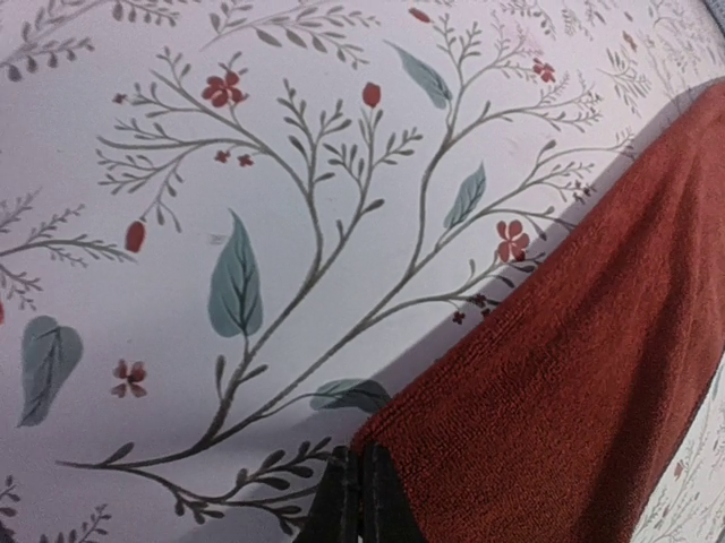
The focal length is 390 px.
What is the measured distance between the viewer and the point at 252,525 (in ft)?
0.287

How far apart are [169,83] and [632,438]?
0.217m

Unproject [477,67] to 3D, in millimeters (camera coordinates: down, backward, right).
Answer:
(-79, -135, 47)

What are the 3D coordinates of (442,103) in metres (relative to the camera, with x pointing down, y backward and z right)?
(-0.057, -0.126, 0.029)

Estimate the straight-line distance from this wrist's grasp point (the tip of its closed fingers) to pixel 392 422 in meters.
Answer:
0.014

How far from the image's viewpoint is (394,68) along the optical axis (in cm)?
12.3

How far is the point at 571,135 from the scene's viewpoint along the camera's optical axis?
5.72 inches

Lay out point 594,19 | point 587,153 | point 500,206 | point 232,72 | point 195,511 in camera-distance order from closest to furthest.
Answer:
point 195,511 < point 232,72 < point 500,206 < point 587,153 < point 594,19

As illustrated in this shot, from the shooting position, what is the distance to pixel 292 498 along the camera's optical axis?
0.302ft

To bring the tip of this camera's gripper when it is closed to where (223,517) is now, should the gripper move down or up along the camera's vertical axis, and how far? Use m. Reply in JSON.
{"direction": "down", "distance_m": 0.017}

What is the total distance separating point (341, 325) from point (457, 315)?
0.119 ft

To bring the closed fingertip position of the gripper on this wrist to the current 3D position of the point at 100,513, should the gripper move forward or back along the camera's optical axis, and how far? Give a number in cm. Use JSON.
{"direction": "back", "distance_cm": 1.9}

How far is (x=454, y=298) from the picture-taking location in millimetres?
115

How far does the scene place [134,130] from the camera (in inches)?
3.72

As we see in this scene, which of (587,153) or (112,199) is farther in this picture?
(587,153)

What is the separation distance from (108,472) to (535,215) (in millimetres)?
160

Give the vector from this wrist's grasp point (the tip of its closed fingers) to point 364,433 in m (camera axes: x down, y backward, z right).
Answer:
(-0.006, -0.005, 0.001)

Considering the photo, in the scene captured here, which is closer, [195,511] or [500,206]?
[195,511]

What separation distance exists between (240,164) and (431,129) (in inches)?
2.48

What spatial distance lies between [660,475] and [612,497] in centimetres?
5.7

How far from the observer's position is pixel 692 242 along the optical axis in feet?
0.499

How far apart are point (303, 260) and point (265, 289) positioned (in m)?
0.013

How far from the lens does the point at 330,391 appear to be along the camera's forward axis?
10.0 centimetres

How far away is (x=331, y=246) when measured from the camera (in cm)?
10.7

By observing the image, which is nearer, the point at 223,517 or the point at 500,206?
the point at 223,517

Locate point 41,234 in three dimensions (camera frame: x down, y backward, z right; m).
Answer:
(-0.009, -0.082, -0.089)

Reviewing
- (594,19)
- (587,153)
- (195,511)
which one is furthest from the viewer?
(594,19)
